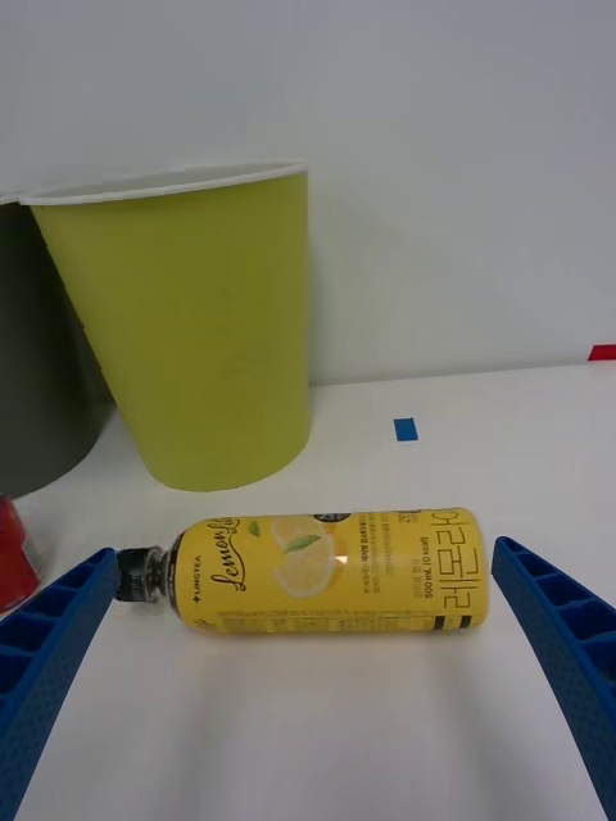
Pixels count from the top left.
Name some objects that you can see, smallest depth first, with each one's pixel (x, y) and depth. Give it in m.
yellow plastic bottle: [401, 570], 0.252 m
yellow-green paper cup: [188, 289], 0.314 m
dark gray cup: [50, 418], 0.425 m

